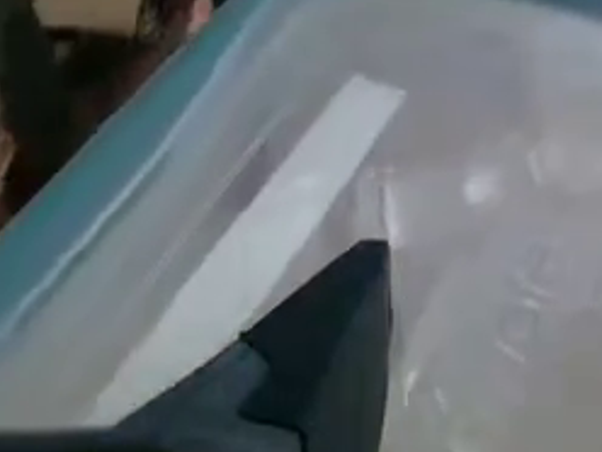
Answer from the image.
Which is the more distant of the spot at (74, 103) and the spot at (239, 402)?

spot at (74, 103)

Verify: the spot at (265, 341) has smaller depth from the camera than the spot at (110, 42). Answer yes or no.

Yes

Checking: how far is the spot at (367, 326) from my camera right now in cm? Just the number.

9

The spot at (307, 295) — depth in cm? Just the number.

9

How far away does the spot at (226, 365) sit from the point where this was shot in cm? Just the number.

7

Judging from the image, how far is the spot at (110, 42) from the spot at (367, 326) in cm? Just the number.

17

